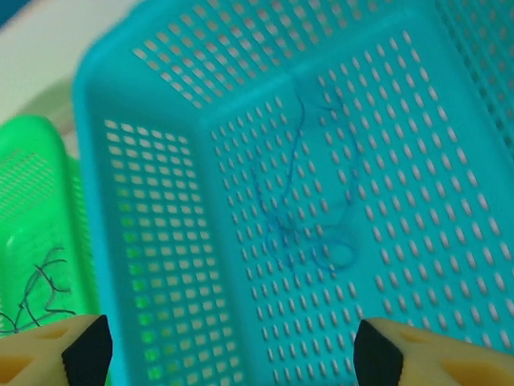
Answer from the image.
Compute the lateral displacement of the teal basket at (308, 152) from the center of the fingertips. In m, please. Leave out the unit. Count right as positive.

0.057

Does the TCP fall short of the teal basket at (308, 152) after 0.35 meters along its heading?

no

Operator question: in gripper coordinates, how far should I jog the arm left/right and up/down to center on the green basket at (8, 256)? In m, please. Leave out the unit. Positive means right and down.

(-0.266, 0.186)

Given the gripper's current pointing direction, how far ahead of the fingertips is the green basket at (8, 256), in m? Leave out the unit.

0.293

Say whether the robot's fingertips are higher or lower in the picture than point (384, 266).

lower

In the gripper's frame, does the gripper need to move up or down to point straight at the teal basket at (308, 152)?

down

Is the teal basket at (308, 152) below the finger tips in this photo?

no

